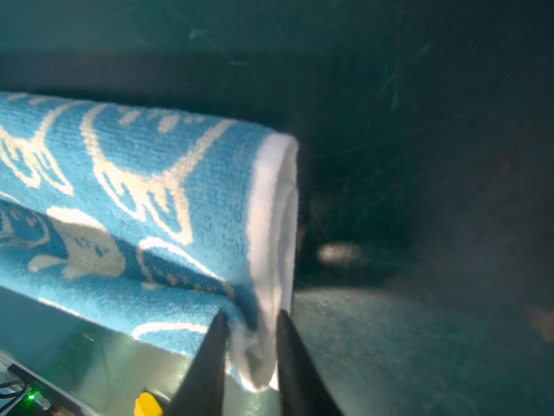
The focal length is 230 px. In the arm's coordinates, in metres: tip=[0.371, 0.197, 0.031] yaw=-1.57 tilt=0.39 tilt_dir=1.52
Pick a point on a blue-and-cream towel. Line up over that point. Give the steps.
Blue-and-cream towel: at (125, 213)
Going straight down, the gripper lands at: (242, 329)
Offset right in the picture ~ -0.045 m
Offset up in the picture ~ 0.044 m
Picture right, in the arm's axes = (cos(yaw), sin(yaw)) = (cos(-1.57), sin(-1.57)) = (0.001, -1.000)
Picture up, in the arm's axes = (-sin(yaw), cos(yaw)) = (1.000, 0.001)
Move = offset right * picture right + offset up * picture up = -0.045 * (0.001, -1.000) + 0.044 * (1.000, 0.001) = (0.044, 0.045) m
Goal = tip + move = (0.371, 0.197) + (0.044, 0.045) = (0.415, 0.242) m
Distance to move = sqrt(0.044**2 + 0.045**2) = 0.063 m
Lined up already (within 0.02 m)? 0.063 >= 0.02, so no
